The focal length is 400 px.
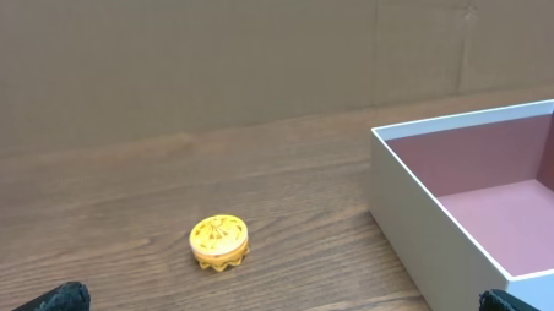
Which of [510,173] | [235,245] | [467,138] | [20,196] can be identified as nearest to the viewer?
[235,245]

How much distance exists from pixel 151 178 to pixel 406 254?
0.319m

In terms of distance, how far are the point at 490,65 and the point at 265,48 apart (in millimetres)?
364

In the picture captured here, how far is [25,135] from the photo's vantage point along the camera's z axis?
0.572 meters

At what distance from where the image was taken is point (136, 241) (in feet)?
1.276

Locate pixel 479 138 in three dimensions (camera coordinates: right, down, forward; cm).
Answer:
(19.5, -1.6, 37.7)

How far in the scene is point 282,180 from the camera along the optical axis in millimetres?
462

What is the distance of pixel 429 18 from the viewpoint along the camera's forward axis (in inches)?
22.75

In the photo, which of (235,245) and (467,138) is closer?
(235,245)

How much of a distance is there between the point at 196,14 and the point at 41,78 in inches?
8.95

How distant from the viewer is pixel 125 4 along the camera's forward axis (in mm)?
511

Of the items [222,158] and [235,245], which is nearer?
[235,245]

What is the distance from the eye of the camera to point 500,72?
0.636 metres

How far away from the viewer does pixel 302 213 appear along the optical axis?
404mm

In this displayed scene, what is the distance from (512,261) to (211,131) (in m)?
0.426

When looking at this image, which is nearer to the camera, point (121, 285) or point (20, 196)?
point (121, 285)

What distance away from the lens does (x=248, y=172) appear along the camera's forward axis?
486 millimetres

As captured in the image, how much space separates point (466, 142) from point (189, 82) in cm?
37.4

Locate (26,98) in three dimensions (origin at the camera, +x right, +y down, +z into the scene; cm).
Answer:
(-34.2, -7.8, 54.8)

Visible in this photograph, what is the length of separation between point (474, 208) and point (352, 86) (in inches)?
11.33

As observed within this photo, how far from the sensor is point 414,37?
1.928ft

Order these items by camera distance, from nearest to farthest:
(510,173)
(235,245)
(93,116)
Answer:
(235,245) < (510,173) < (93,116)

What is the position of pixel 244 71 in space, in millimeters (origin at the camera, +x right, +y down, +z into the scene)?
(-46, -120, 575)
